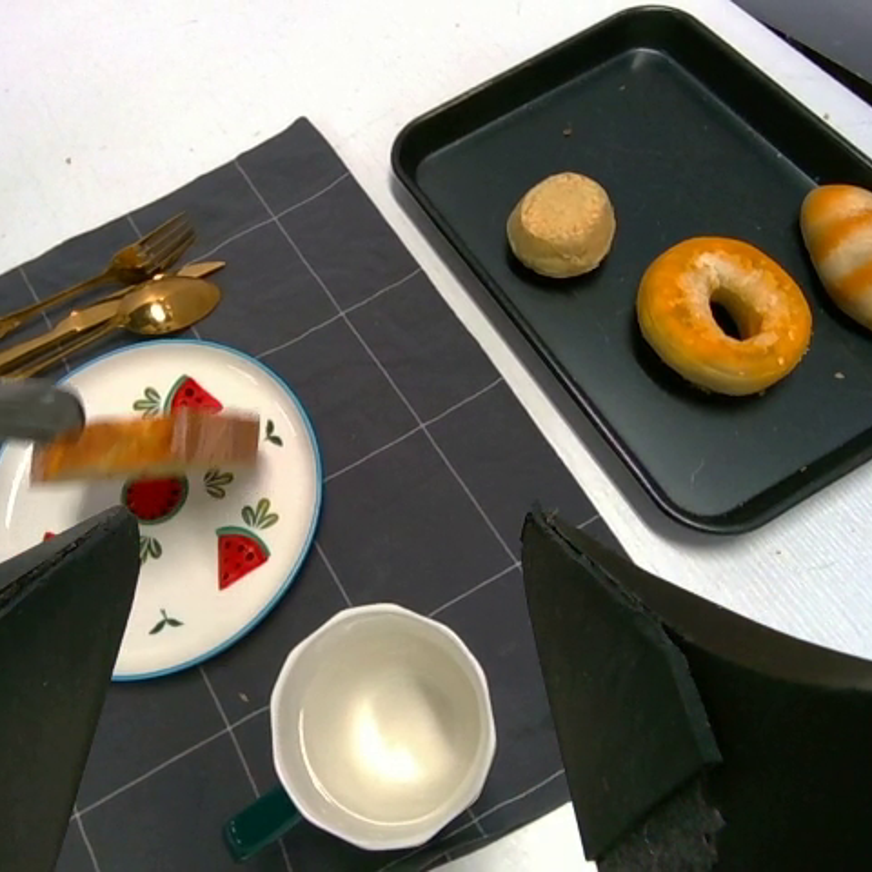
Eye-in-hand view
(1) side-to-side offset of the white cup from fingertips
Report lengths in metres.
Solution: right: 0.015
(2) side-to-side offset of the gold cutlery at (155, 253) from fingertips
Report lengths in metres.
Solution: left: 0.137
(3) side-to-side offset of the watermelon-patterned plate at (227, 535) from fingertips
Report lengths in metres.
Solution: left: 0.070
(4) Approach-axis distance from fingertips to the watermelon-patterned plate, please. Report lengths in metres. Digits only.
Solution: 0.136
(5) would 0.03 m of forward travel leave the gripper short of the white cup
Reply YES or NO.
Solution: NO
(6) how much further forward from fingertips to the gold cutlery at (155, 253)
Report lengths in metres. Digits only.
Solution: 0.329
